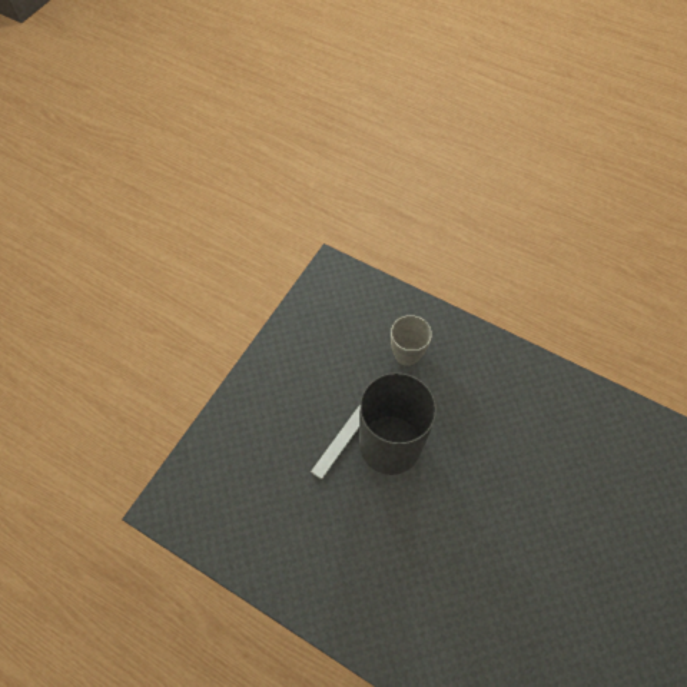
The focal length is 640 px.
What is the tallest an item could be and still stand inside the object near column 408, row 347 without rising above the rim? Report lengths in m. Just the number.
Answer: 0.070
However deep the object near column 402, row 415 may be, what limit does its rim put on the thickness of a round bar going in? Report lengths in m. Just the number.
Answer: 0.090
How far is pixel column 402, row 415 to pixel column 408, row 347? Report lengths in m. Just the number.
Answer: 0.118
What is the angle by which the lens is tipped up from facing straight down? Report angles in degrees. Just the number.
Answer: 27
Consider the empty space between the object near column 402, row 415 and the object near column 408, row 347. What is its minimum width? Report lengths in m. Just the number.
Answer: 0.070
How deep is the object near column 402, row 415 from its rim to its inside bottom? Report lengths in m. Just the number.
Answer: 0.142
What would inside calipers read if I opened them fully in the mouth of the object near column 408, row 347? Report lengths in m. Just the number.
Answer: 0.055
